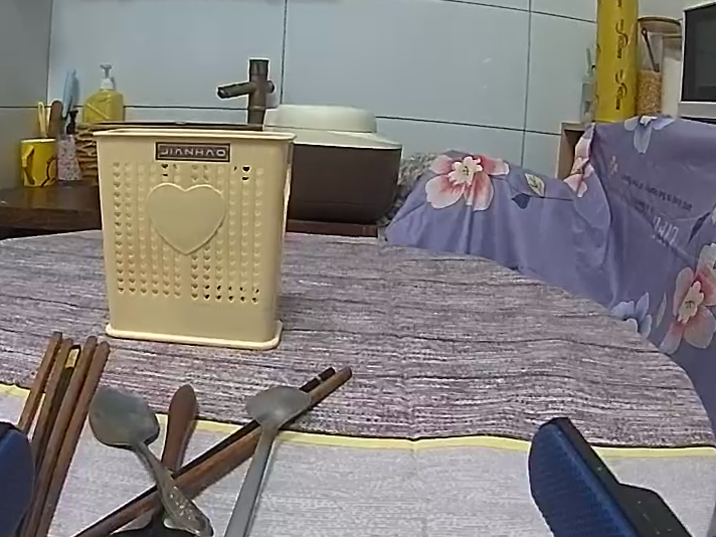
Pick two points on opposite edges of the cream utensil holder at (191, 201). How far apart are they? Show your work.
True span ~ 13.1 cm
Opposite edges: (102, 231), (282, 241)
Span in the image = sqrt((282 - 102)**2 + (241 - 231)**2) = 180 px
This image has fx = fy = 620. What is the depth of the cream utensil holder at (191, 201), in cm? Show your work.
Distance = focal length * true span / span in the image = 620 * 13.1 / 180 = 45.1 cm
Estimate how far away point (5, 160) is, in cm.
125.6
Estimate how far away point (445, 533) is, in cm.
23.8
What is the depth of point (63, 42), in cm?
141.2
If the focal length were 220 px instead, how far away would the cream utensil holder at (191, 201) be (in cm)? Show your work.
Distance = focal length * true span / span in the image = 220 * 13.1 / 180 = 16.0 cm
